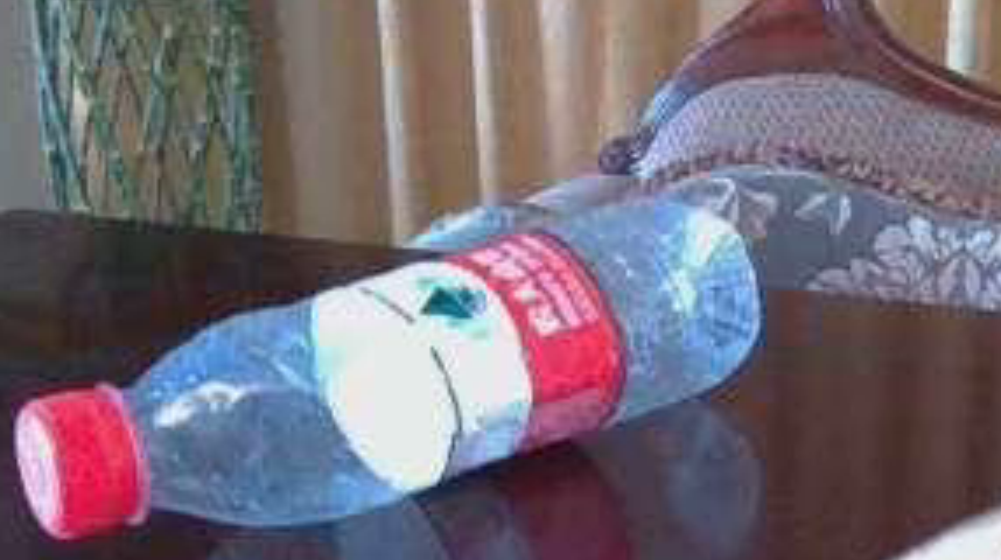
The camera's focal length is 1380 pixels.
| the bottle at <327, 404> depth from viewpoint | 32.9cm |
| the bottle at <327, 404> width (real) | 5.5cm |
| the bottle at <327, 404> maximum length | 20.6cm |
